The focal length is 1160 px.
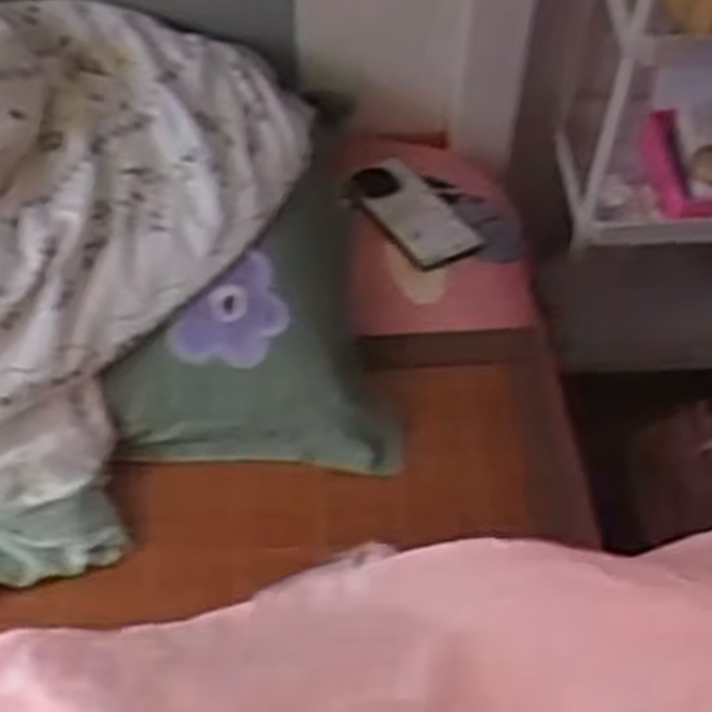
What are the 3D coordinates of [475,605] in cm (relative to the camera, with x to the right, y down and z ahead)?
(9.3, 19.6, 91.5)

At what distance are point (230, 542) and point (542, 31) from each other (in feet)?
1.984

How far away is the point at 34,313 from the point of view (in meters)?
0.939

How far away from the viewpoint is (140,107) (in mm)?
1041

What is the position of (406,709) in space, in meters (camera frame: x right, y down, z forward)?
(0.038, 0.269, 0.885)

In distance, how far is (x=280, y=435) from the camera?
100.7 centimetres

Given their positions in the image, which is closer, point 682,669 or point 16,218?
point 682,669

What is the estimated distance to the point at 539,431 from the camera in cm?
105.5

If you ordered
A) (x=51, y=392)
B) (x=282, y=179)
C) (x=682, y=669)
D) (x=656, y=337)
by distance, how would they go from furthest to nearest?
(x=656, y=337), (x=282, y=179), (x=51, y=392), (x=682, y=669)

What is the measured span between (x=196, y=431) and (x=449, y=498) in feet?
0.749

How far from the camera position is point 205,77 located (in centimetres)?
105.9

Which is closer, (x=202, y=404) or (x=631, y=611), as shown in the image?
(x=631, y=611)

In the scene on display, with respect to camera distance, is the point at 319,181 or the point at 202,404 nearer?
the point at 202,404

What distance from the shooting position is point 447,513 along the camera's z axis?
3.318 feet

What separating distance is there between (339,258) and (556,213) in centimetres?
32.4

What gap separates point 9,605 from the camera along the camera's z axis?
93.1 cm

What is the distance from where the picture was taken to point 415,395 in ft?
3.451

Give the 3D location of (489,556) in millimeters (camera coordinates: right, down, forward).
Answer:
(101, 153, 888)

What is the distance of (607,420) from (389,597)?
54.4 cm

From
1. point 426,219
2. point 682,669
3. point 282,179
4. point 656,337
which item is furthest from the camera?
point 656,337

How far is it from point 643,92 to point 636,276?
9.80 inches

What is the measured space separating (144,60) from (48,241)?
0.205 meters

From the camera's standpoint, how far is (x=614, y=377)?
139.9 centimetres
